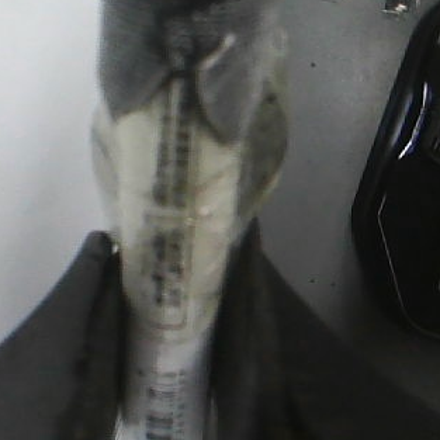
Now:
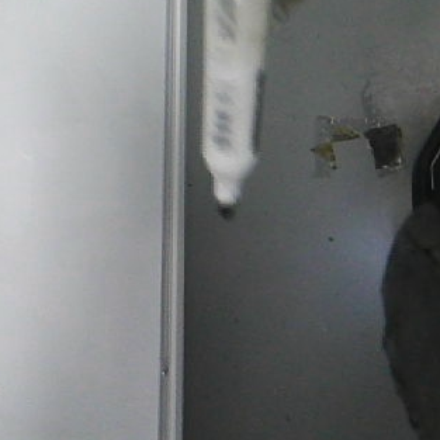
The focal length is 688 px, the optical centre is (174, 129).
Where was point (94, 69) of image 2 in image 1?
out of view
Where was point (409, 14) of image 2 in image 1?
out of view
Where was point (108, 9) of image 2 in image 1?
out of view
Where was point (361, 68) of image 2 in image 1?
out of view
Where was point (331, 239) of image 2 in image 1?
[314, 63]
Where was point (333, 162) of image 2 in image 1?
out of view
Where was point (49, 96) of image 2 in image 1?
out of view
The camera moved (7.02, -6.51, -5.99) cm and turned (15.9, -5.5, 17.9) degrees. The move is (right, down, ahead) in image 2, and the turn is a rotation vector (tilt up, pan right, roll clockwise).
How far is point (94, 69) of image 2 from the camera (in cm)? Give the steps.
Match in image 1: out of view, so can't triangulate
Depth ≈ 40.1 cm
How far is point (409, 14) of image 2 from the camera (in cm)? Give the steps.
Match in image 1: out of view, so can't triangulate
Depth ≈ 117.8 cm
